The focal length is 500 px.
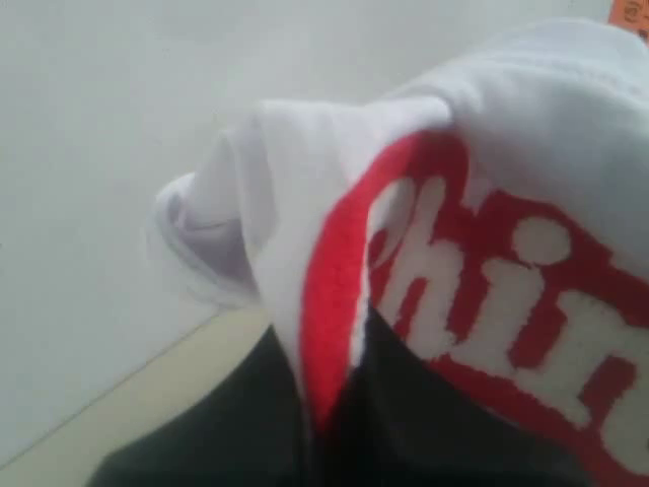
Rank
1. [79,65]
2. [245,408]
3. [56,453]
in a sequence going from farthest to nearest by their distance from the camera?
[56,453], [79,65], [245,408]

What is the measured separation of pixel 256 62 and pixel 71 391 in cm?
32.4

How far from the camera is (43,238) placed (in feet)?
1.052

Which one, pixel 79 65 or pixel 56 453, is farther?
pixel 56 453

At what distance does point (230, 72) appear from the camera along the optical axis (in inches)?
12.10

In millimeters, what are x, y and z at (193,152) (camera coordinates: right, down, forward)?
(-86, -45, 334)

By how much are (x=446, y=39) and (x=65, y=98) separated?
0.882 ft

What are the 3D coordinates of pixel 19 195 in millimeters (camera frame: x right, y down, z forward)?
(-176, -15, 293)

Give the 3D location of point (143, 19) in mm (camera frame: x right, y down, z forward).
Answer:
(-93, -105, 263)

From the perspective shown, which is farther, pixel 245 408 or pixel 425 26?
pixel 425 26

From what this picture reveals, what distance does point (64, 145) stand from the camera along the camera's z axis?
0.940ft

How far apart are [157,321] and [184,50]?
0.810 ft

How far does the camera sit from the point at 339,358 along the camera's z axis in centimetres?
9.8

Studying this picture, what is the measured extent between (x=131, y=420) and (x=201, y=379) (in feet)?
0.225

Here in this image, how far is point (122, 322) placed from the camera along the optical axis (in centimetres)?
41.3

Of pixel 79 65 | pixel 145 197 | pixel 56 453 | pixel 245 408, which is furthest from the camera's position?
pixel 56 453

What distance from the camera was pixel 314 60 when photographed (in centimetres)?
33.3

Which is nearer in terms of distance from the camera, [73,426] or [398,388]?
[398,388]

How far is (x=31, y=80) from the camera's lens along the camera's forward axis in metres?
0.255

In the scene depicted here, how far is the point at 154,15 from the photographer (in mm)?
265

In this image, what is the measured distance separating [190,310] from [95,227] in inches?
5.62

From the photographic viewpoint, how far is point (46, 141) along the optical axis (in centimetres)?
27.9

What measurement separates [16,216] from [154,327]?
171mm
